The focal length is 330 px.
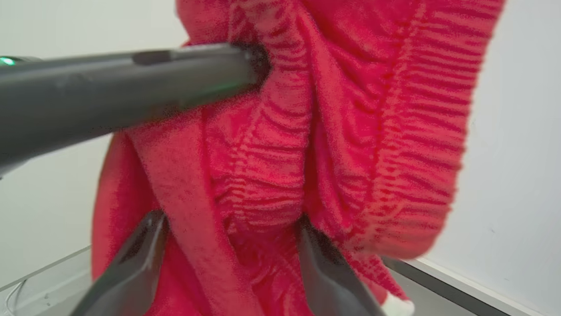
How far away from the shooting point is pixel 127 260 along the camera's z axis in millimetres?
78

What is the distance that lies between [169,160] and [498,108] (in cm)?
61.6

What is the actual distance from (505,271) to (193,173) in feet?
2.407

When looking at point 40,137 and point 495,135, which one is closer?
point 40,137

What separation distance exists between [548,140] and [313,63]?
0.589 m

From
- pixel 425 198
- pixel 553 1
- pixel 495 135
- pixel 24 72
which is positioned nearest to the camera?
pixel 24 72

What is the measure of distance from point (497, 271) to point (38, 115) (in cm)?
77.9

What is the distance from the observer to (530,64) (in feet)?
1.720

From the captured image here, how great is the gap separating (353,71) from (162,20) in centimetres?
69.8

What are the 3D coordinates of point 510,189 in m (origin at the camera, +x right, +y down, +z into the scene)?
(0.386, 0.054, 0.591)

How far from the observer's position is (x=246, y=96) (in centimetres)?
9.7

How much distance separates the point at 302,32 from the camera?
0.313 ft

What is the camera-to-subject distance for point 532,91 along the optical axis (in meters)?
0.532

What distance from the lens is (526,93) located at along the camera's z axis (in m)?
0.539

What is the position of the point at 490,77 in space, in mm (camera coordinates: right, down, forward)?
(326, -125, 566)

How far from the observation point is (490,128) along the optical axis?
1.924ft

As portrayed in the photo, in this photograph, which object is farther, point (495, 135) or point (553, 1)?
point (495, 135)

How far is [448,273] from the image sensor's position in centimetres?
71.0

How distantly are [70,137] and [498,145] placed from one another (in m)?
0.657

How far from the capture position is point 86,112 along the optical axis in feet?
0.216

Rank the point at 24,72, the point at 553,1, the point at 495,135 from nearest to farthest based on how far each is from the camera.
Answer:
the point at 24,72 → the point at 553,1 → the point at 495,135

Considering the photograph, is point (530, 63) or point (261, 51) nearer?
point (261, 51)

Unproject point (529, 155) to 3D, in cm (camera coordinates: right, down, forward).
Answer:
(39.0, -0.2, 55.8)
